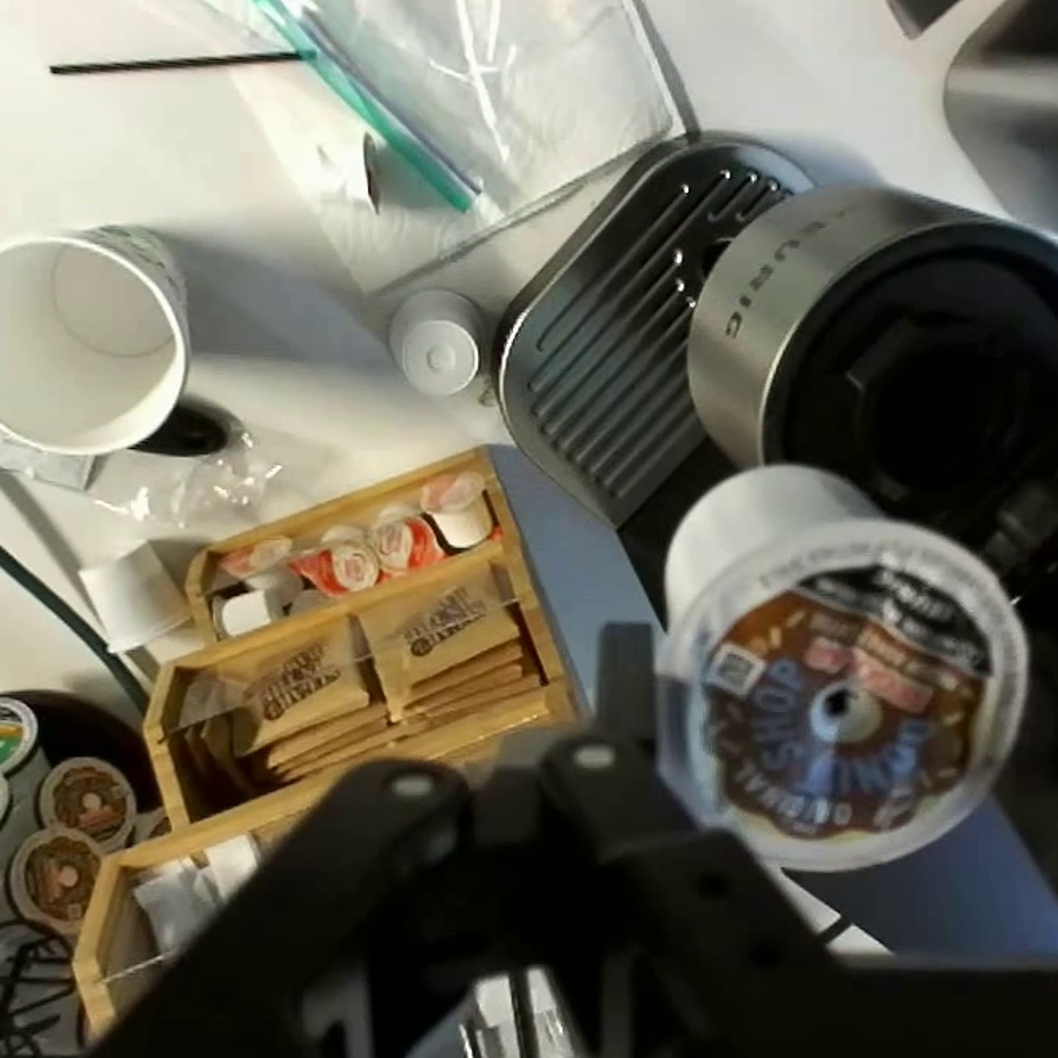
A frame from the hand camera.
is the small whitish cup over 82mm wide No
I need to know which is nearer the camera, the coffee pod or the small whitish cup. The coffee pod
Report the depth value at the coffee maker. 339mm
